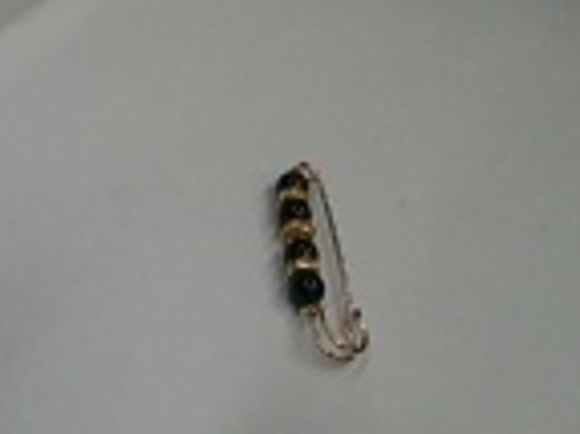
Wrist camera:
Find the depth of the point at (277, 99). The depth is 24.2 cm.
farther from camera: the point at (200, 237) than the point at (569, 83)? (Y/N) N
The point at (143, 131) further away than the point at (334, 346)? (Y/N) Y
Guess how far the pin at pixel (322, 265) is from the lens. It's about 20.6 cm away.
